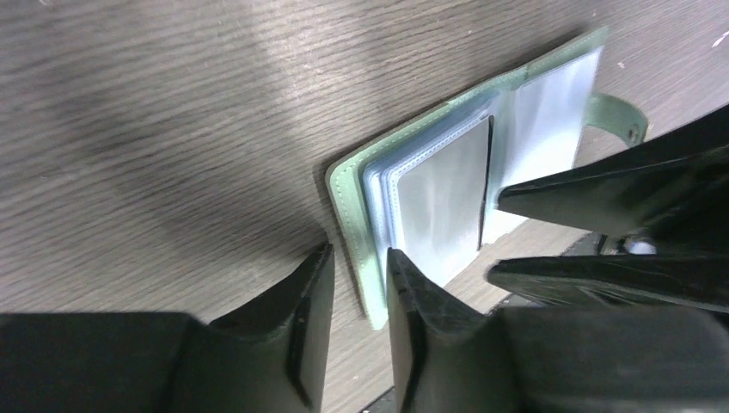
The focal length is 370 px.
1. To center the gripper on the sage-green folding card holder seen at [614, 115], go left or right?
Right
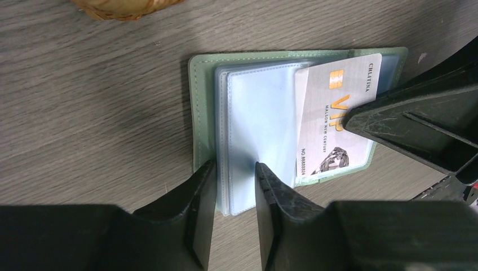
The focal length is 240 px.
2. To center the gripper on the pale credit card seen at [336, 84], go left or right?
Right
